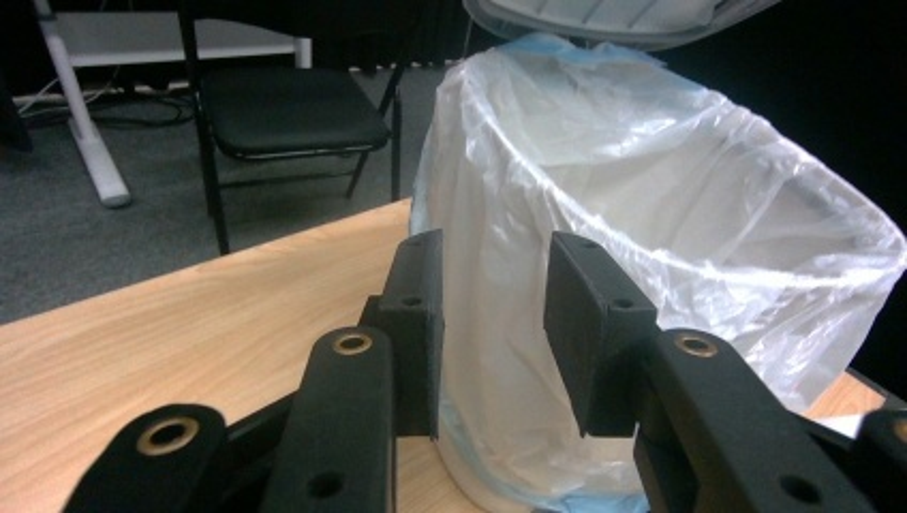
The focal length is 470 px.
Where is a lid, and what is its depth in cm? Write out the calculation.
Pixel: (640, 24)
Edges: (480, 24), (730, 24)
Size in pixels = 730 - 480 = 250 px
Physical size ≈ 15.5 cm
Distance = focal length × physical size / size in pixels = 470 × 15.5 / 250 = 29.1 cm
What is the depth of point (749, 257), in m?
0.265
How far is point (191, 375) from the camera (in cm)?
34.4
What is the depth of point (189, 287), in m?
0.405
